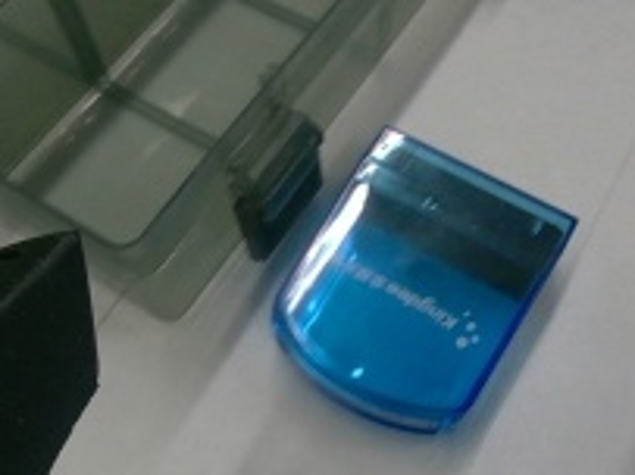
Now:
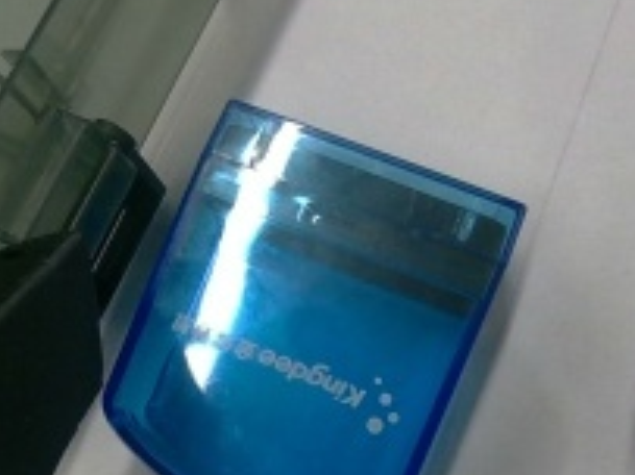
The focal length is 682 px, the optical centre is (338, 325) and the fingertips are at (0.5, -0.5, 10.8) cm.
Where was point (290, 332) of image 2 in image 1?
[411, 274]
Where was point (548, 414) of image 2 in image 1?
[577, 378]
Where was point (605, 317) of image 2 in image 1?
[625, 319]
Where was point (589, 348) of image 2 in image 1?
[611, 338]
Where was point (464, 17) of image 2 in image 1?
[542, 107]
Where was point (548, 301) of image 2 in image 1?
[584, 302]
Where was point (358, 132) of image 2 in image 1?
[467, 160]
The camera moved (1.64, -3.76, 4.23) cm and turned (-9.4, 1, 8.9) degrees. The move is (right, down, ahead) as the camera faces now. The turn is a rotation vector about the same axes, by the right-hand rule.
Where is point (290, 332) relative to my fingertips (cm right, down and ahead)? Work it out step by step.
Same point in image 1: (411, 274)
Lens distortion: small
Without the rotation = (411, 274) rotated by (9.4, -1, -8.9) degrees = (383, 149)
Disparity in y = 149 - 332 = -183 px
Pixels from centre = 149 - 325 = -176 px
Depth = (focal length * move down - pixels from centre * move ahead) / disparity = (682 * (-3.76) - (-176) * 4.23) / (-183) = (-2564.32 - (-744.48)) / (-183) = -1819.84 / (-183) = 9.9 cm
Right of the camera = (x - centre x) * depth / focal length = (290 - 338) * 9.9 / 682 = -0.7 cm
Down from the camera = (y - centre y) * depth / focal length = (332 - 325) * 9.9 / 682 = 0.1 cm
From the fingertips = (right, down, depth) - fingertips = (-0.7, 0.1, 9.9) - (0.5, -0.5, 10.8) = (-1.2, 0.6, -0.9) cm
Between the fingers? yes
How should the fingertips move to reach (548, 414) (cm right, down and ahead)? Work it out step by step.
Same point in image 1: (577, 378)
Lens distortion: small
Without the rotation = (577, 378) rotated by (9.4, -1, -8.9) degrees = (562, 230)
Disparity in y = 230 - 414 = -184 px
Pixels from centre = 230 - 325 = -95 px
Depth = (focal length * move down - pixels from centre * move ahead) / disparity = (682 * (-3.76) - (-95) * 4.23) / (-184) = (-2564.32 - (-401.85)) / (-184) = -2162.47 / (-184) = 11.8 cm
Right of the camera = (x - centre x) * depth / focal length = (548 - 338) * 11.8 / 682 = 3.6 cm
Down from the camera = (y - centre y) * depth / focal length = (414 - 325) * 11.8 / 682 = 1.5 cm
From the fingertips = (right, down, depth) - fingertips = (3.6, 1.5, 11.8) - (0.5, -0.5, 10.8) = (3.1, 2.0, 1.0) cm
Between the fingers? no
